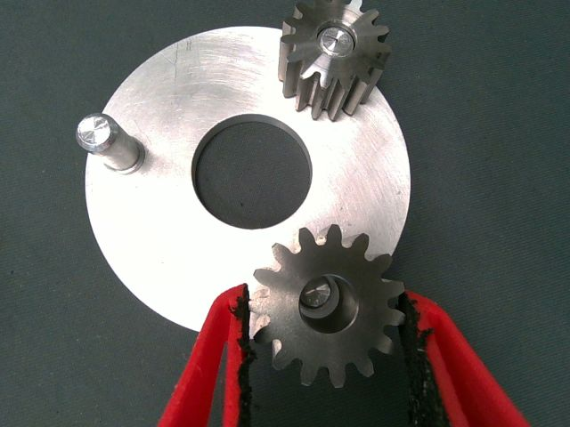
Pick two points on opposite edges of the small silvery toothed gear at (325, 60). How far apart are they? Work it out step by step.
Real size ≈ 3.9 cm
Edge pixels: (280, 60), (386, 60)
Size in pixels = 386 − 280 = 106 px
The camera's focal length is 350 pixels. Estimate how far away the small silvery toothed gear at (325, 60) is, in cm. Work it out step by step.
Distance from the camera = focal length × real size / size in pixels = 350 × 3.9 / 106 = 12.9 cm
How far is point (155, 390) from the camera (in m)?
0.135
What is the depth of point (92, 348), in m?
0.135
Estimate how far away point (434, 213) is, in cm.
15.4
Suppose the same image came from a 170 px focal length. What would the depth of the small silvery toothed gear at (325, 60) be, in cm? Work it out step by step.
Distance from the camera = focal length × real size / size in pixels = 170 × 3.9 / 106 = 6.3 cm
